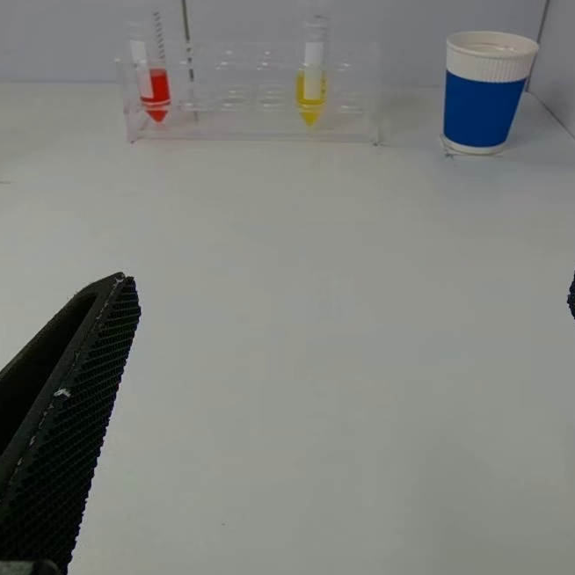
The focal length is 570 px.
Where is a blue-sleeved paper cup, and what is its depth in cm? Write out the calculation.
Location: (487, 54)
Opposite edges: (487, 154), (493, 32)
Apparent span = sqrt((493 - 487)**2 + (154 - 32)**2) = 122 px
Real span ~ 10.8 cm
Depth = focal length * real span / apparent span = 570 * 10.8 / 122 = 50.5 cm
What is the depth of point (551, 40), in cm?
61.3
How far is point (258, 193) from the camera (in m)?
0.454
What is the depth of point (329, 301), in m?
0.348
